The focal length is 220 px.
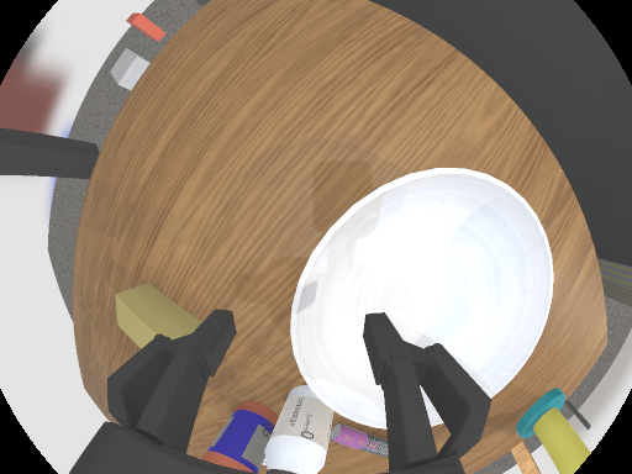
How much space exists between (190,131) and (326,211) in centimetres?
14.7

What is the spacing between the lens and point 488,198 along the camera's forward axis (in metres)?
0.098

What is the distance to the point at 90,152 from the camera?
4.134 feet

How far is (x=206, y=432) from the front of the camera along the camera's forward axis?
208mm

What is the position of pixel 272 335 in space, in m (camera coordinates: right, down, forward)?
(-0.036, 0.081, 0.164)

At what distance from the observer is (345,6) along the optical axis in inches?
4.93

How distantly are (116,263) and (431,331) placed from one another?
355mm

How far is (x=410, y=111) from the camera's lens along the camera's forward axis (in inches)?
5.13

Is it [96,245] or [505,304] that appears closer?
[505,304]

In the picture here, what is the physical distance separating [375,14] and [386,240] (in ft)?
0.694

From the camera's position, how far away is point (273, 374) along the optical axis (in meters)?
0.169

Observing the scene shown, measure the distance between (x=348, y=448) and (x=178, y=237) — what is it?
297 millimetres

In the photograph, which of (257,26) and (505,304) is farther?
(257,26)

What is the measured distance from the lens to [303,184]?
0.489ft

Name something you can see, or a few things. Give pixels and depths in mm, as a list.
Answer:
- bowl [428, 282]: 136 mm
- block [152, 315]: 149 mm
- battery [359, 440]: 145 mm
- bottle [300, 435]: 107 mm

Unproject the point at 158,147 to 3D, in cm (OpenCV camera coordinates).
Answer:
(-16.2, -9.2, 17.0)

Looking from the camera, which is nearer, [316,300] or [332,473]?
[316,300]

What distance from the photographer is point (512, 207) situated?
9.1 centimetres
